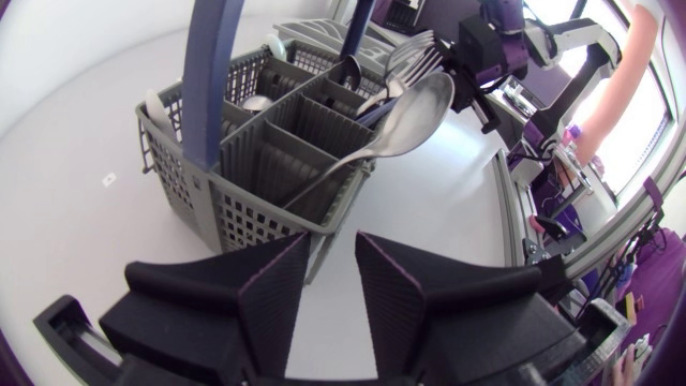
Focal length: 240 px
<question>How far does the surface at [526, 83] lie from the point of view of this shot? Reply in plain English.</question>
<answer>Looking through the camera, the surface at [526, 83] is about 1.273 m away.</answer>
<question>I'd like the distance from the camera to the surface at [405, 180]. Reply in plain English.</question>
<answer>The surface at [405, 180] lies at roughly 0.338 m from the camera.</answer>
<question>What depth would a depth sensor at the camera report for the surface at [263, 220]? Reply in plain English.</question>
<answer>The depth of the surface at [263, 220] is 0.124 m.</answer>
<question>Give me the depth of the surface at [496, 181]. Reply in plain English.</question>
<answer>Seen from the camera, the surface at [496, 181] lies at a depth of 0.432 m.</answer>
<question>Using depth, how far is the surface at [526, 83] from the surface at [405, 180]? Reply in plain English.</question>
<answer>The straight-line distance between the surface at [526, 83] and the surface at [405, 180] is 1.758 m.</answer>
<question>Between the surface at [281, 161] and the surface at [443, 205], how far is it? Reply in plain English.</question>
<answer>Going straight from the surface at [443, 205] to the surface at [281, 161] covers 0.261 m.</answer>
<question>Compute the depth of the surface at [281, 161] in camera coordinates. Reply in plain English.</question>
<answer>Seen from the camera, the surface at [281, 161] lies at a depth of 0.168 m.</answer>
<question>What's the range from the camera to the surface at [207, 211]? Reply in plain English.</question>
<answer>The surface at [207, 211] is at a depth of 0.143 m.</answer>
